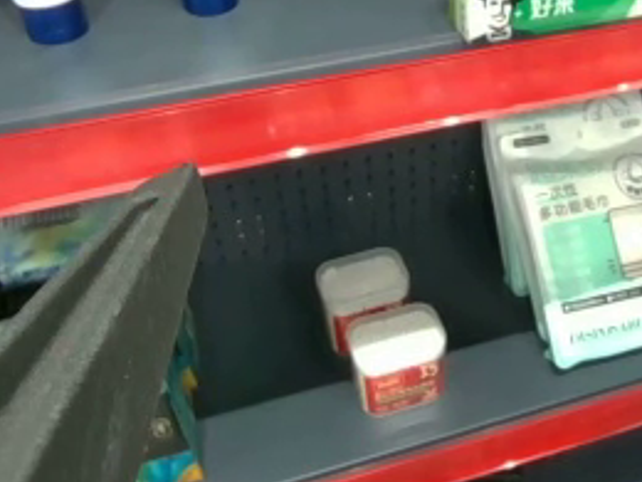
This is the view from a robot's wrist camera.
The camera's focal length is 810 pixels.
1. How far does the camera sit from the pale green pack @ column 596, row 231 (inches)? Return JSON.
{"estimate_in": 31.0}
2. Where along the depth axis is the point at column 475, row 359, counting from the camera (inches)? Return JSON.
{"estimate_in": 32.7}
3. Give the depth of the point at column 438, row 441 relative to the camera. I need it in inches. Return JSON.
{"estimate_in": 30.6}
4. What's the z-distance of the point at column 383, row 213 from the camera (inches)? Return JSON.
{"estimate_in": 34.8}
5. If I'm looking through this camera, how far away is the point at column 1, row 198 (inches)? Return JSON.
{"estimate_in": 18.2}
